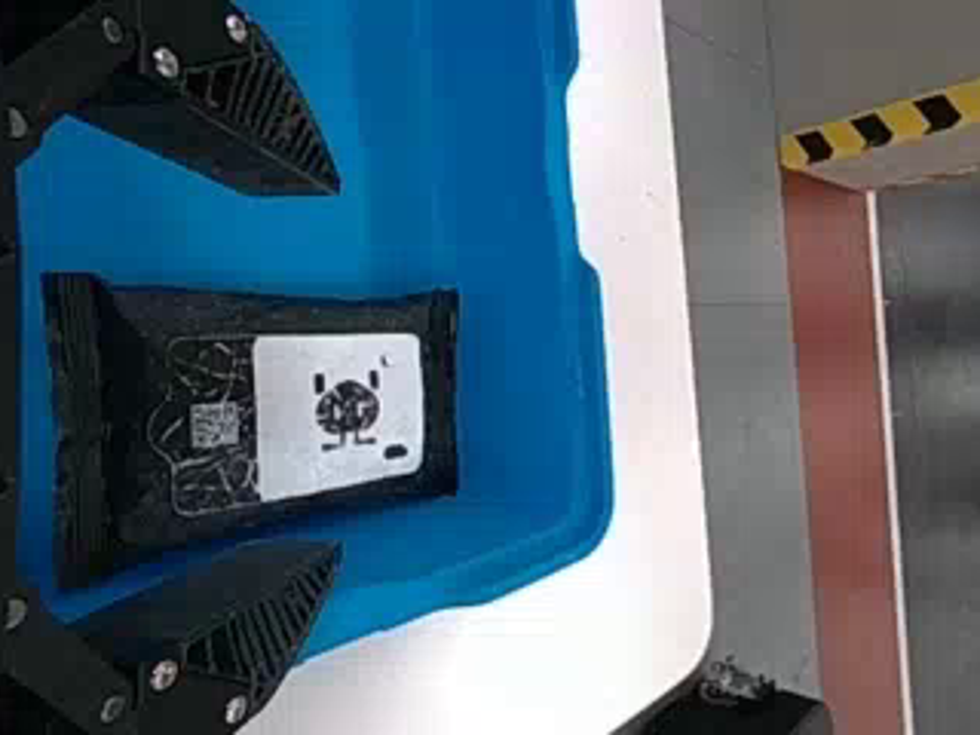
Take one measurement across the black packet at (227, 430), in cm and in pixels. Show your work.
Real size ~ 13.7 cm
Endpoints: (59, 430), (454, 430)
Apparent size = 454 - 59 = 395 px
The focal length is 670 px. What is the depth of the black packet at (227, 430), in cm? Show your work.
Depth = focal length * real size / apparent size = 670 * 13.7 / 395 = 23.2 cm
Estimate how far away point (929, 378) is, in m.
3.47
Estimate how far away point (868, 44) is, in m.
2.05
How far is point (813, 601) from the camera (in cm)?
230.9
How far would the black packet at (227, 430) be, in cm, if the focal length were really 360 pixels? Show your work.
Depth = focal length * real size / apparent size = 360 * 13.7 / 395 = 12.5 cm
